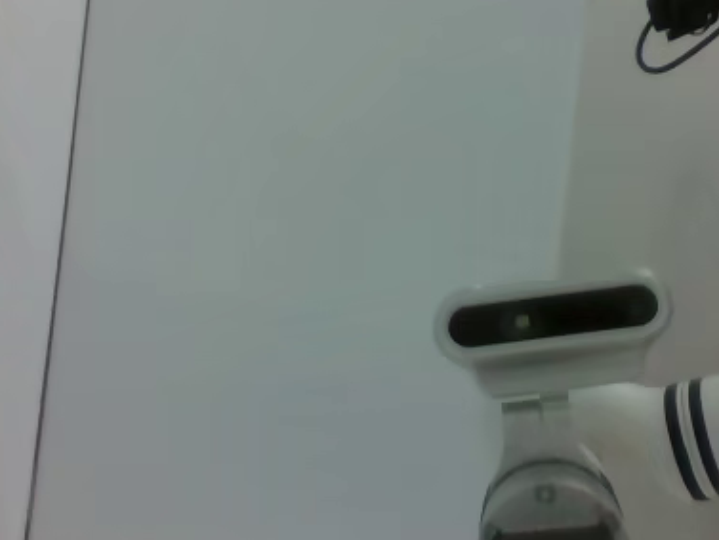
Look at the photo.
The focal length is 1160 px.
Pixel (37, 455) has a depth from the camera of 91.9 centimeters.
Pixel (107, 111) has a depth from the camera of 93.5 centimeters.
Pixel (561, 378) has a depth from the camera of 52.3 centimeters.
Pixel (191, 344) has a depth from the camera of 91.1 centimeters.
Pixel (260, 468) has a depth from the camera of 89.4 centimeters.
